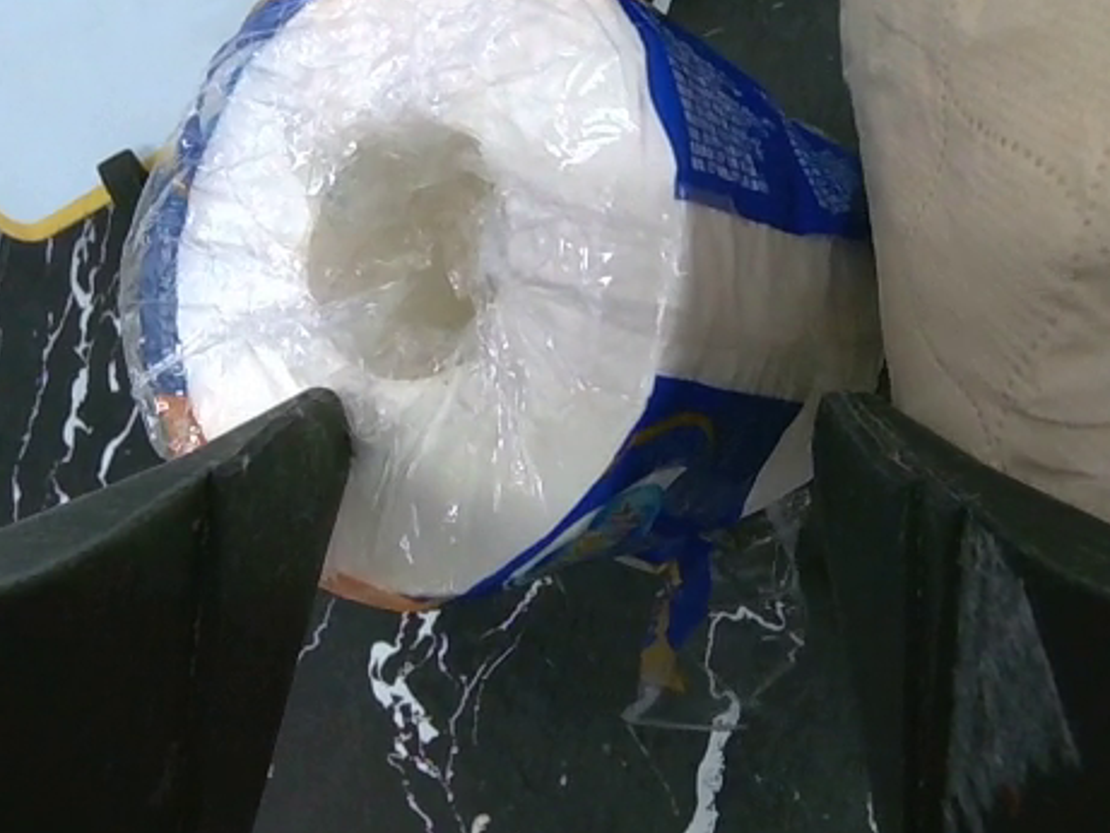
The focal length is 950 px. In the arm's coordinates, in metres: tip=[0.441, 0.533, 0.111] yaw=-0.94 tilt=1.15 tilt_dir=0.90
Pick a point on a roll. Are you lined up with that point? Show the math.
Roll: pixel (468, 196)
Where the gripper would land, going straight down: (581, 406)
Error right in the picture ~ -0.008 m
Error up in the picture ~ 0.030 m
Picture right, in the arm's axes = (cos(yaw), sin(yaw)) = (cos(-0.94), sin(-0.94)) = (0.590, -0.808)
Picture up, in the arm's axes = (-sin(yaw), cos(yaw)) = (0.808, 0.590)
Move = error right * picture right + error up * picture up = -0.008 * (0.590, -0.808) + 0.030 * (0.808, 0.590) = (0.020, 0.024) m
Goal = tip + move = (0.441, 0.533) + (0.020, 0.024) = (0.461, 0.557) m
Distance to move = sqrt(0.020**2 + 0.024**2) = 0.031 m
Lined up (within 0.02 m)? 0.031 >= 0.02, so no
